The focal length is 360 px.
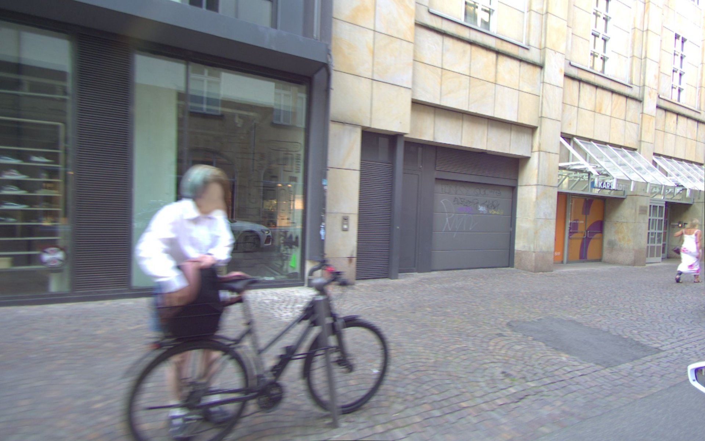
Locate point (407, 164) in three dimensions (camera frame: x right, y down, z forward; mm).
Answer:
(1251, -1346, 8670)

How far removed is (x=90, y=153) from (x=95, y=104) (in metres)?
0.68

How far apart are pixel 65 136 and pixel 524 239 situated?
34.1ft

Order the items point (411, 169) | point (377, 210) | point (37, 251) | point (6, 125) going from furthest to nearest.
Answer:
point (6, 125) > point (411, 169) > point (377, 210) > point (37, 251)

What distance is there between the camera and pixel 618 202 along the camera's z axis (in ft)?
42.1

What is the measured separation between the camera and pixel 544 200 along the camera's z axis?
10143 mm

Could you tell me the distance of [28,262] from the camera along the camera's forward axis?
5.07 m

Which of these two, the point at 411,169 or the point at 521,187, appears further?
the point at 521,187

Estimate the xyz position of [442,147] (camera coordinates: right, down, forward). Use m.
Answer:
(2.22, -1.85, 9.17)

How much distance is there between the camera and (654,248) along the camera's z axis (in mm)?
14111

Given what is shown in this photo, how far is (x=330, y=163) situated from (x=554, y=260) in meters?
9.02

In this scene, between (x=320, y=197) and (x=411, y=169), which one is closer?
(x=320, y=197)

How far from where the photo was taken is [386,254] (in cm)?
808

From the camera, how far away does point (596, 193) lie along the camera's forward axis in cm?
1259

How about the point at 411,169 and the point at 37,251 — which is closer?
the point at 37,251

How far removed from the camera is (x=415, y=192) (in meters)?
8.87

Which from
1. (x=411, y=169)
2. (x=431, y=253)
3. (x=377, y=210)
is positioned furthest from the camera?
(x=431, y=253)

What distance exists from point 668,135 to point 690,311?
1047 cm

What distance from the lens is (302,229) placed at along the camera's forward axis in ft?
22.4

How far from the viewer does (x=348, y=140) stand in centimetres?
716

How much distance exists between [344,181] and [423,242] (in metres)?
2.97

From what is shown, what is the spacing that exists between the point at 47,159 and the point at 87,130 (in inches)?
25.5

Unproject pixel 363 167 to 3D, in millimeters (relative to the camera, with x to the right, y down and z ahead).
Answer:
(182, -1136, 7693)
